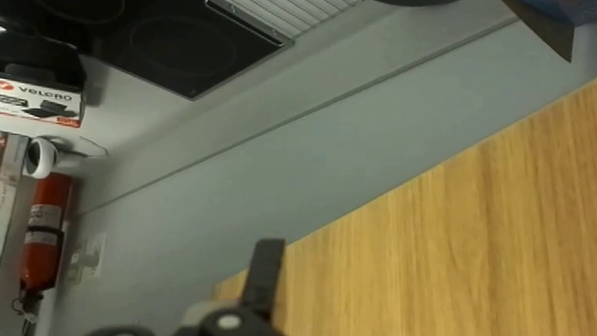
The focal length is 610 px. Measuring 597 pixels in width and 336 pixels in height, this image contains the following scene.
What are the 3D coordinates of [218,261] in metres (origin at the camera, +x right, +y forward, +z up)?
(-0.162, 1.261, -0.193)

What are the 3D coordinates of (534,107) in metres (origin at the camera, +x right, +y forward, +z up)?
(0.312, 0.798, 0.080)

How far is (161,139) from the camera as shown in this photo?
154.6cm

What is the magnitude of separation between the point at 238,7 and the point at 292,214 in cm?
37.5

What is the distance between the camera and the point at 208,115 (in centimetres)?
140.8

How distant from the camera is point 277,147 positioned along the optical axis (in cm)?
119.5

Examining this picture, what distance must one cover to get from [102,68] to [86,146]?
1.421 feet

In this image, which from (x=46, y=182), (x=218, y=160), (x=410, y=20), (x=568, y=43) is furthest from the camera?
(x=46, y=182)

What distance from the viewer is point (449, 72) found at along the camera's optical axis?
0.912 meters

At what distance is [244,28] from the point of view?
3.647ft

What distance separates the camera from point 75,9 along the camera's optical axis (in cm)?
107.4

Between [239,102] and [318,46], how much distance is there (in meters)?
0.259

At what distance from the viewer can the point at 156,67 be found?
4.089ft

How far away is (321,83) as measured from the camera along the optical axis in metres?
1.129

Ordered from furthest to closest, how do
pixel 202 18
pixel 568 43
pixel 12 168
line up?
pixel 12 168
pixel 202 18
pixel 568 43

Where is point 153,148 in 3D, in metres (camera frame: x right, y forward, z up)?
(-0.364, 1.570, 0.048)

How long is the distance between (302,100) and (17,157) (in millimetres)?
832

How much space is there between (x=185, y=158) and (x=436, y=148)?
0.718 metres

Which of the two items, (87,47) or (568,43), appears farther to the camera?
(87,47)

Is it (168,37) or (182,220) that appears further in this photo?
(182,220)

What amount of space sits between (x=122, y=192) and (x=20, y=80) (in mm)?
558

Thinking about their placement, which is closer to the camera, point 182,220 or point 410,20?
point 410,20

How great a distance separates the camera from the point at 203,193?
136.5 cm
